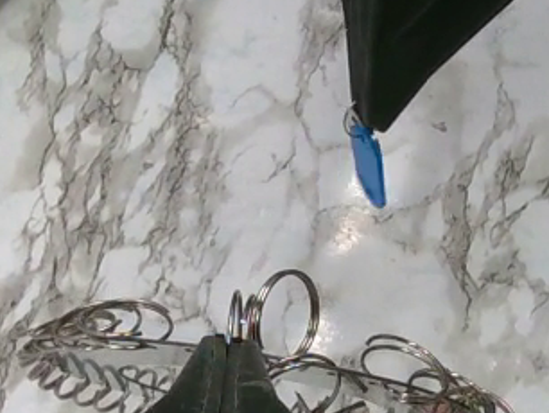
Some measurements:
Is the spot at <287, 315> farther from the camera than the spot at <31, 70>, or is it the other way around?
Answer: the spot at <31, 70>
Is the spot at <392, 370> farther from the camera than the spot at <253, 92>, or is it the other way around?
Answer: the spot at <253, 92>
What's the camera depth reading for the spot at <408, 160>? No need to be exact.
Answer: ~43 cm
what is distance of the spot at <544, 81> to the camera
No need to be exact.
Answer: ~44 cm
Looking at this photo, what's the depth of the spot at <463, 78>? No need to be exact.
Answer: ~45 cm
